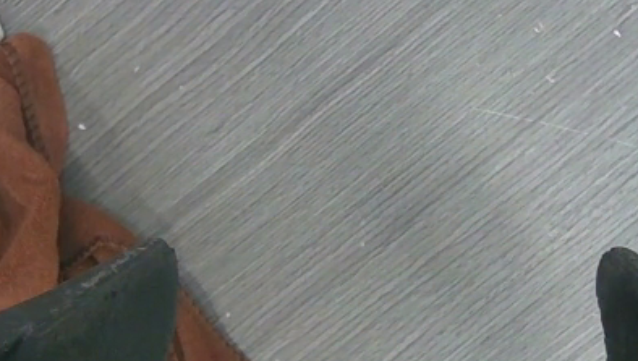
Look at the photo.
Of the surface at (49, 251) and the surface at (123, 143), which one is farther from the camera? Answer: surface at (123, 143)
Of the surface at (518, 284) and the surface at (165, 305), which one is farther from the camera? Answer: surface at (518, 284)
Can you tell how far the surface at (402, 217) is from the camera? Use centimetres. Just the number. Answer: 30.3
